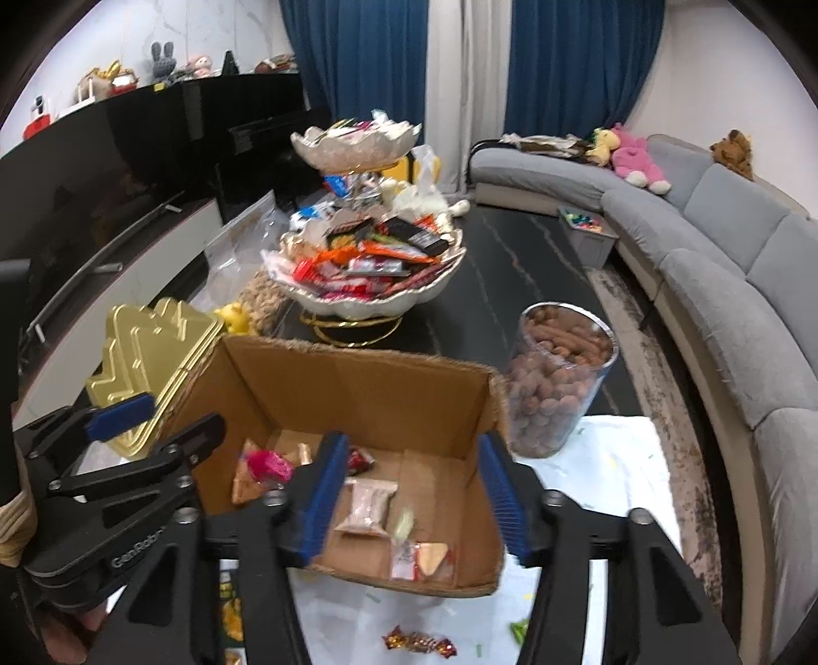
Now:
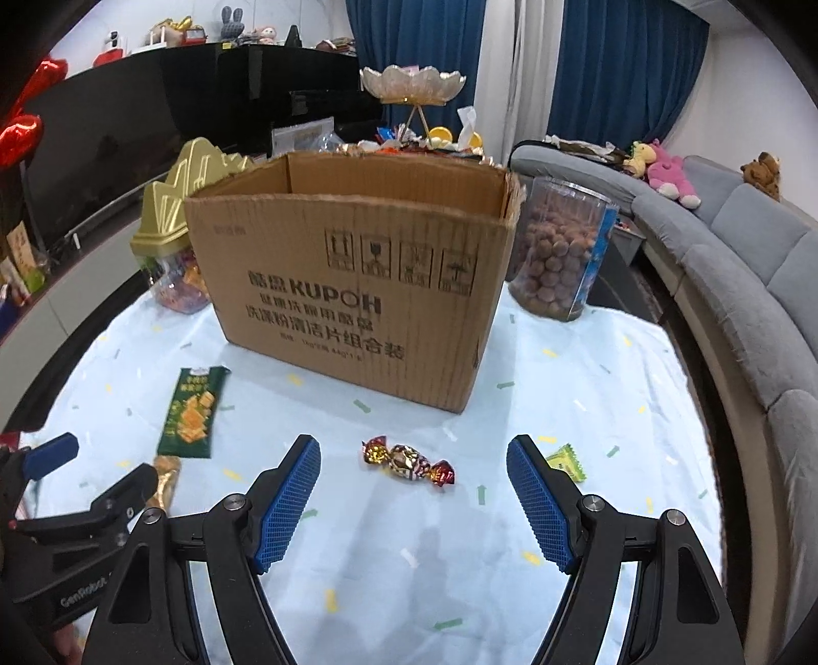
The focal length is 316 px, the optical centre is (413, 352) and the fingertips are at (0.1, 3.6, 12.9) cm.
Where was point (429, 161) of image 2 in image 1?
[393, 360]
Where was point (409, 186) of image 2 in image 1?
[374, 381]
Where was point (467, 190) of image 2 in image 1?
[443, 389]
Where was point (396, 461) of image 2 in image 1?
[411, 646]
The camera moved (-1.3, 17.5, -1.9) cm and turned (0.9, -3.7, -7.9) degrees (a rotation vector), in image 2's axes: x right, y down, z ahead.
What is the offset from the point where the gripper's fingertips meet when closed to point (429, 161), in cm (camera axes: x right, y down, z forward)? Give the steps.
In image 1: (393, 360)
Lens distortion: too large to triangulate
Depth by eye ~ 23.9 cm
Right of the camera ~ 1.3 cm
Down from the camera ~ -16.6 cm
Offset = (right, down, depth) - fingertips = (1.3, -16.6, 23.9) - (0.1, 3.6, 12.9) = (1.2, -20.2, 11.0) cm
Between the fingers? no
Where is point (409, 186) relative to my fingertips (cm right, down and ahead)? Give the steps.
In image 1: (374, 381)
Lens distortion: too large to triangulate
Depth by eye ~ 25.9 cm
Right of the camera ~ -0.4 cm
Down from the camera ~ -15.0 cm
Offset = (right, down, depth) - fingertips = (-0.4, -15.0, 25.9) - (0.1, 3.6, 12.9) = (-0.5, -18.6, 13.0) cm
Between the fingers? no
